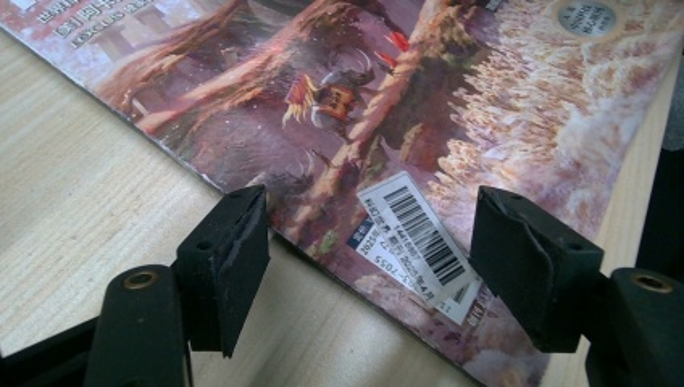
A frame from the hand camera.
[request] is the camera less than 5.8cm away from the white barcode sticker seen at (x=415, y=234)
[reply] Nope.
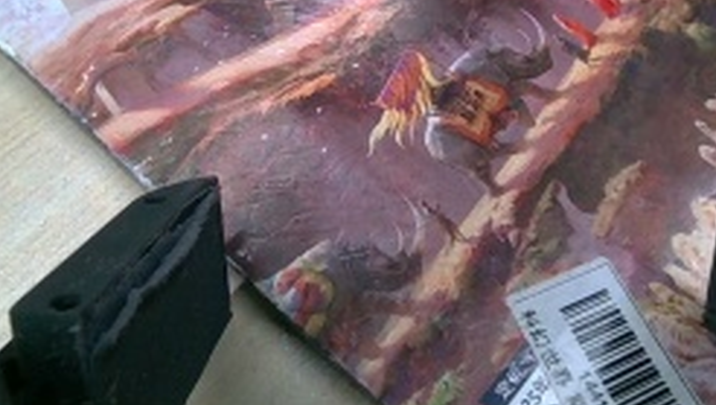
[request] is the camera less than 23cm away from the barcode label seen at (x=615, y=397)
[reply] Yep.
